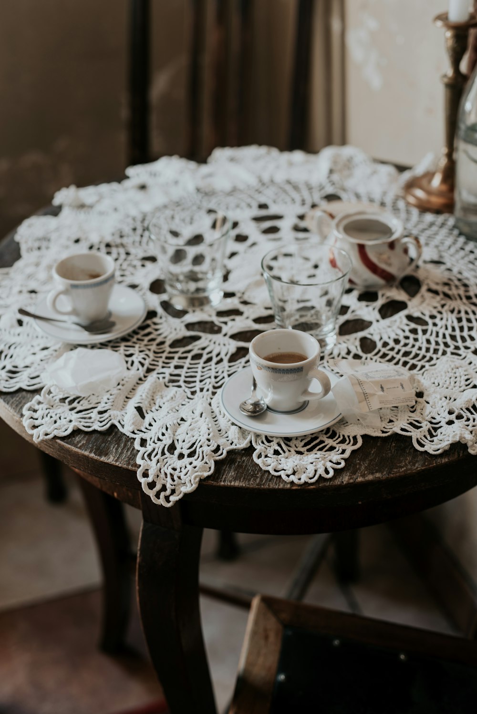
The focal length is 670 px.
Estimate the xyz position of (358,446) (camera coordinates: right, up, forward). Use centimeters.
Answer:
(12, -9, 68)

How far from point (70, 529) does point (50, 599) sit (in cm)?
21

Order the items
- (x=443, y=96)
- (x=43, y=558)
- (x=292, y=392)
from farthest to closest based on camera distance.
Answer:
(x=43, y=558) > (x=443, y=96) > (x=292, y=392)

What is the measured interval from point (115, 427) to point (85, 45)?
144 centimetres

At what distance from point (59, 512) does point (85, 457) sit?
114 centimetres

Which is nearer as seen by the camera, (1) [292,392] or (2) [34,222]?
(1) [292,392]

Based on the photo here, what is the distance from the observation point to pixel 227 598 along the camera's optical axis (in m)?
1.27

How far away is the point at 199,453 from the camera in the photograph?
2.20 ft

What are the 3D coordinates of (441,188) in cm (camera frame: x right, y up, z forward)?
(34, 29, 113)

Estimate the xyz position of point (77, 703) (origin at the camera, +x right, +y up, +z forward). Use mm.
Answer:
(-321, -689, 1323)

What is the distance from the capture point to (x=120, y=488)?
0.73 meters

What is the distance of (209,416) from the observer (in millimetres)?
714

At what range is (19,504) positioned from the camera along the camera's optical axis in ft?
5.79

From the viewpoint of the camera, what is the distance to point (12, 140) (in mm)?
1823

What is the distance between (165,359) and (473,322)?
1.32 ft

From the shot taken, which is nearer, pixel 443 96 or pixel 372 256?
pixel 372 256

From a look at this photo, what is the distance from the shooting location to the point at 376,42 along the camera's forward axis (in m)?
1.56

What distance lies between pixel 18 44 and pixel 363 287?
1271 millimetres

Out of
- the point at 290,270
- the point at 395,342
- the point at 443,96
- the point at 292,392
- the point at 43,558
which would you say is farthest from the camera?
the point at 43,558

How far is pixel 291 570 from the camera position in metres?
1.58

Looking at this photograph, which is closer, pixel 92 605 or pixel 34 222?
pixel 34 222

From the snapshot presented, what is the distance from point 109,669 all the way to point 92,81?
59.2 inches

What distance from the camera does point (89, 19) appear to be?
1.78m
